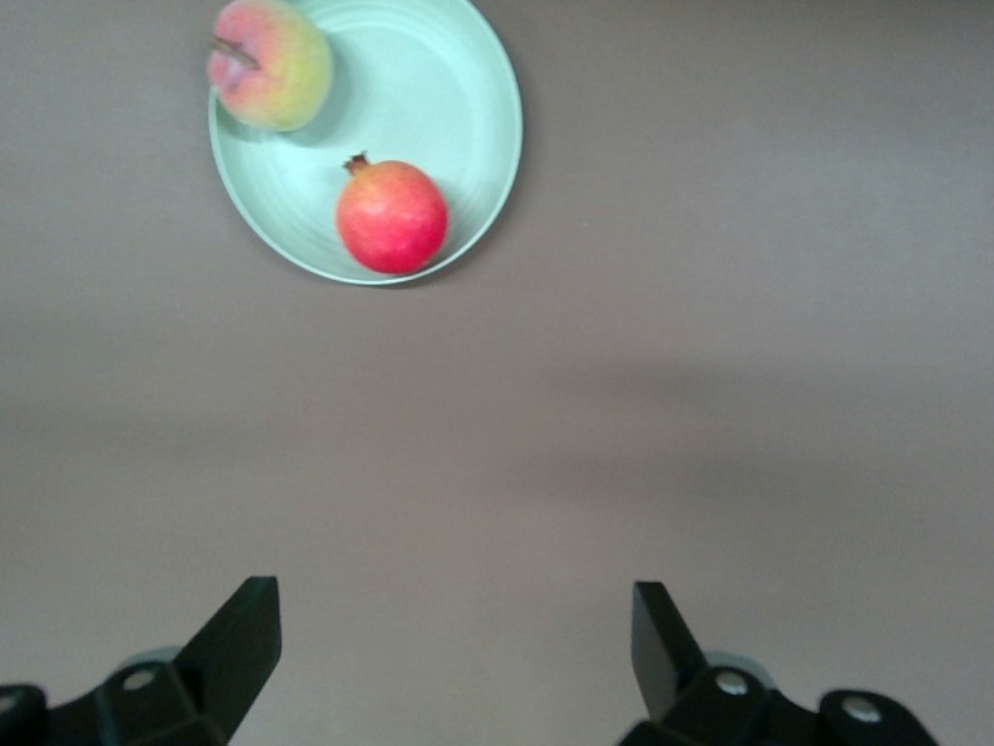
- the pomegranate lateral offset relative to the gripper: 61 mm left
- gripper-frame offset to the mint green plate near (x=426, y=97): 43 mm left, 236 mm up, 323 mm forward
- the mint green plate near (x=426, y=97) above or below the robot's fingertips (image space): above
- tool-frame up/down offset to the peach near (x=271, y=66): 233 mm up
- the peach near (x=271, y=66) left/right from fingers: 136 mm left
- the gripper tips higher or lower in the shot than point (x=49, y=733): higher
